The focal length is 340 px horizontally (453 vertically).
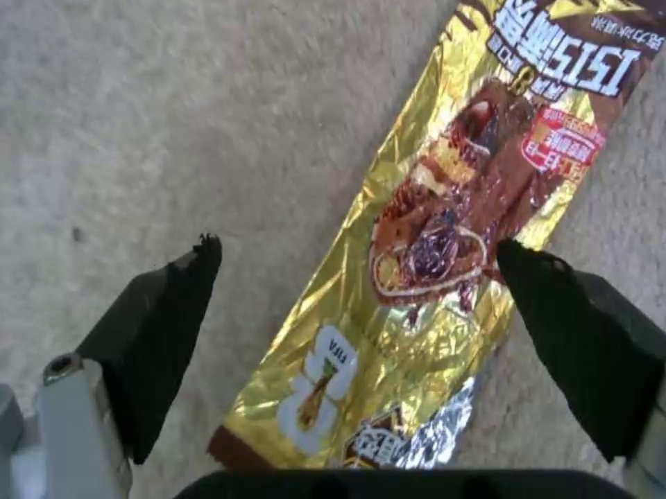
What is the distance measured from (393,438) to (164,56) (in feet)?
0.516

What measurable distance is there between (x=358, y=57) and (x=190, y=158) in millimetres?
81

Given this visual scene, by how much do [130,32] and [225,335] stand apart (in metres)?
0.111

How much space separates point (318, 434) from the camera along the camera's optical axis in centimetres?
13.4

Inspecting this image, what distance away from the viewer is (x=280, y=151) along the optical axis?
0.481ft

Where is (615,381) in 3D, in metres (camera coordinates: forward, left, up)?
(0.077, -0.064, -0.022)

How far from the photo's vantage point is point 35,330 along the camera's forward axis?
0.453 feet

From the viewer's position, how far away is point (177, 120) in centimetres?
14.7

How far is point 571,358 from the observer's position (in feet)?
0.295

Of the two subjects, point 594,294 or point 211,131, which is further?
point 211,131

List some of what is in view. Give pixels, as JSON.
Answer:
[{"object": "gold-brown snack wrapper", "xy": [445, 228]}]

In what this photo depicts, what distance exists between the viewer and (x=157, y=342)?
8.4 centimetres

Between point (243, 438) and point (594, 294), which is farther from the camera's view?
point (243, 438)

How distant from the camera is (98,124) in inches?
5.78

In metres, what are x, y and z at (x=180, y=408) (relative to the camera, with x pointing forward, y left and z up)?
(0.136, 0.062, -0.048)

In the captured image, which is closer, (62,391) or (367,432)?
(62,391)

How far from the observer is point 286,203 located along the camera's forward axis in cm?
14.5

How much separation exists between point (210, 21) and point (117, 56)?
0.043 metres
